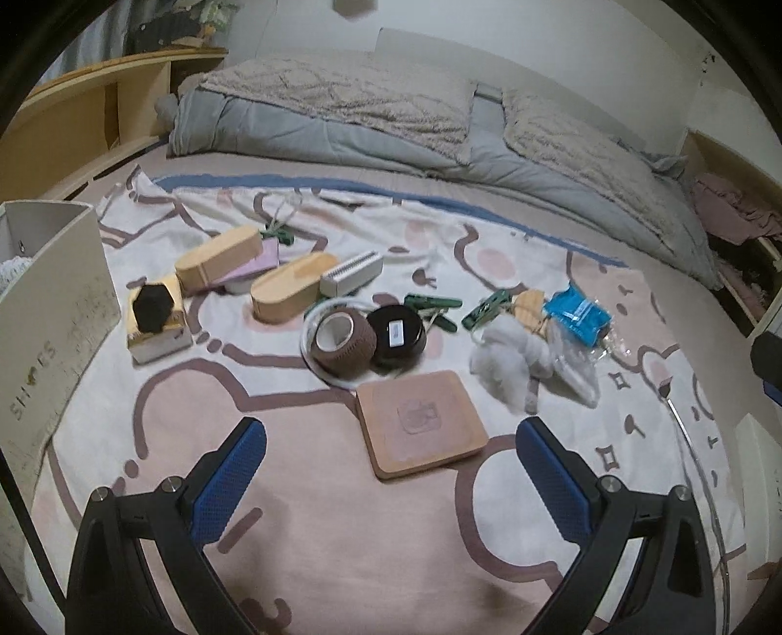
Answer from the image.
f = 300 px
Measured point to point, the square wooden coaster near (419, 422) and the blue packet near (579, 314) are 20.7 centimeters apart.
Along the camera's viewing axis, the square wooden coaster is 17.7 centimeters out.
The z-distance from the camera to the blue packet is 26.0 centimeters.
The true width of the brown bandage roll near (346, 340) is 4.2 centimeters.
